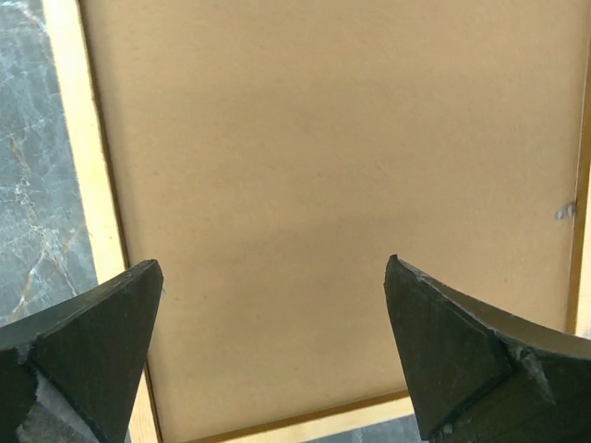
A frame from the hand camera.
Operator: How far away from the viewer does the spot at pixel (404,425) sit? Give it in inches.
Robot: 12.1 inches
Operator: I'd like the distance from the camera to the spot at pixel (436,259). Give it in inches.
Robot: 10.8 inches
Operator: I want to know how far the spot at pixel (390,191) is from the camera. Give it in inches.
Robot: 10.0 inches
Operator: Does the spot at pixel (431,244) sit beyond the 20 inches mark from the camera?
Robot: no
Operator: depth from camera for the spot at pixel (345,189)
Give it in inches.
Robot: 9.7 inches
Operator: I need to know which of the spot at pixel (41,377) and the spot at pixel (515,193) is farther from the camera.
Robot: the spot at pixel (515,193)
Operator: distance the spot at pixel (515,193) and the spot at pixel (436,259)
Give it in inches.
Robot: 2.9 inches
